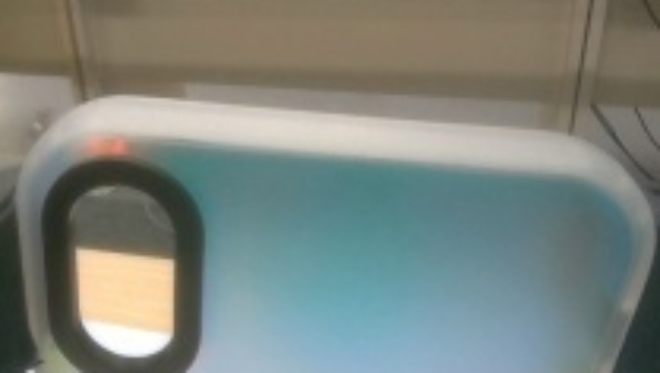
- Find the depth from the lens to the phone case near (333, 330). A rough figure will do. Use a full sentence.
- Along the camera's viewing axis, the phone case near (333, 330) is 8 cm out.
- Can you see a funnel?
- No
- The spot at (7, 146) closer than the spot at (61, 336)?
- No
